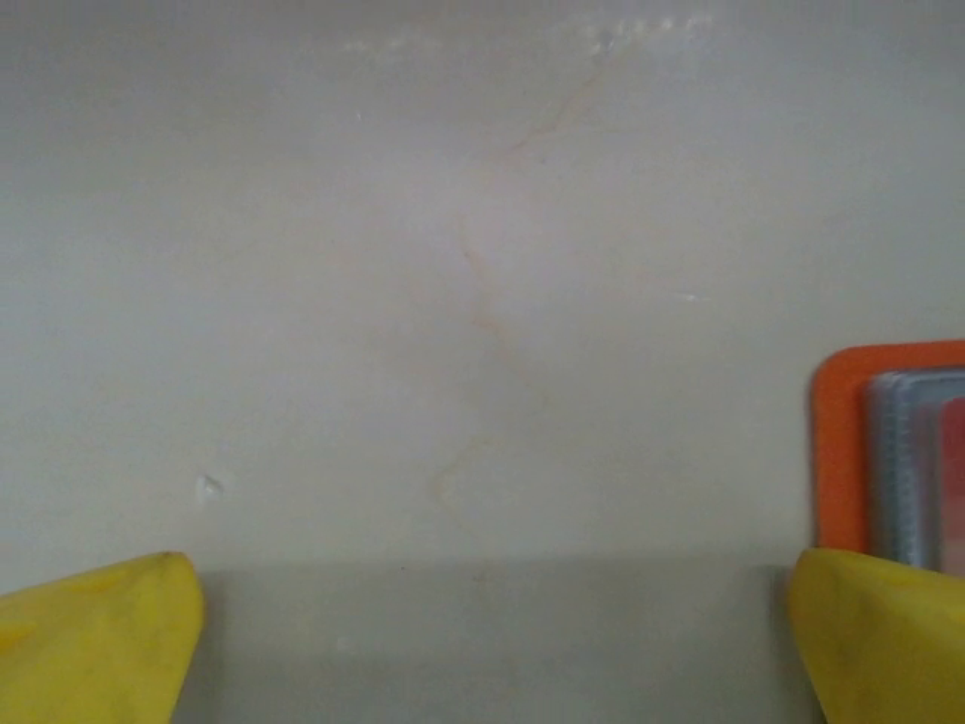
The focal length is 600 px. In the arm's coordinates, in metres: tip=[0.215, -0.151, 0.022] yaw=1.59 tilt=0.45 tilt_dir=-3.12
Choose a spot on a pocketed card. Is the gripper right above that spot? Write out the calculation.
Pocketed card: pixel (906, 400)
Where the gripper would land: (493, 564)
Gap right in the image ≈ 0.068 m
Gap up in the image ≈ 0.028 m
Image right, in the arm's axes = (cos(yaw), sin(yaw)) = (cos(1.59), sin(1.59)) = (-0.019, 1.000)
Image up, in the arm's axes = (-sin(yaw), cos(yaw)) = (-1.000, -0.019)
Move = gap right × image right + gap up × image up = 0.068 × (-0.019, 1.000) + 0.028 × (-1.000, -0.019) = (-0.029, 0.067) m
New position = tip + move = (0.215, -0.151) + (-0.029, 0.067) = (0.186, -0.084) m
Length of the move = √((-0.029)² + 0.067²) = 0.073 m
Lined up (within 0.02 m)? 0.073 ≥ 0.02, so no
